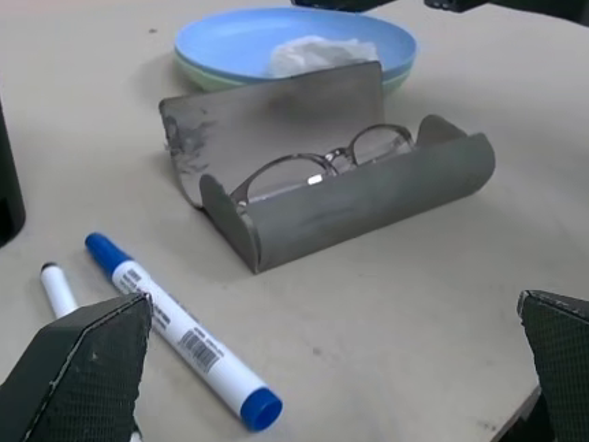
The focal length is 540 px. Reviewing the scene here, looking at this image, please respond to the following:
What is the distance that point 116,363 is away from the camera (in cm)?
8.3

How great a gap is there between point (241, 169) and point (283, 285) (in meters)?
0.105

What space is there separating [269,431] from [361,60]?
27.1 cm

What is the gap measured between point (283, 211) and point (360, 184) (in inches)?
1.74

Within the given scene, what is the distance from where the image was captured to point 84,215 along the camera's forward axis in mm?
277

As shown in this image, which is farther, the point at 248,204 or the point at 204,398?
the point at 248,204

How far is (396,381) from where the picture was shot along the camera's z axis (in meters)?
0.196

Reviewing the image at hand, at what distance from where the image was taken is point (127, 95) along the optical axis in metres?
0.414

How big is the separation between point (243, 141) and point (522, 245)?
16.3 centimetres

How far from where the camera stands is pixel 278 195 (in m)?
0.242

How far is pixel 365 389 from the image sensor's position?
7.56 inches

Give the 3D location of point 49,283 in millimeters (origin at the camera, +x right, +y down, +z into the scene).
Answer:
(-101, 26, 219)

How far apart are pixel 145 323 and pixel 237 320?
12.2 cm

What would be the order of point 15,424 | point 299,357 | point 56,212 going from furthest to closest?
point 56,212 → point 299,357 → point 15,424

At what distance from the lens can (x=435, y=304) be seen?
9.18 inches

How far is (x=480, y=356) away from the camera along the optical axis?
0.687 feet

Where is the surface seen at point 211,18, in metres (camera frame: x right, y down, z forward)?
(-0.072, -0.175, 0.478)

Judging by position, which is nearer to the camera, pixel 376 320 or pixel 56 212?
pixel 376 320

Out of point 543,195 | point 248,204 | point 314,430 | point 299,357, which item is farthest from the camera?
point 543,195

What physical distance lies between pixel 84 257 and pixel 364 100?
8.21 inches

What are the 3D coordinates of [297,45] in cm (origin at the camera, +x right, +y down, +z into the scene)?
(0.2, -12.4, 39.2)

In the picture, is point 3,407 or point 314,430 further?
point 314,430

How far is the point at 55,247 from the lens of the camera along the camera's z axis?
0.253 metres
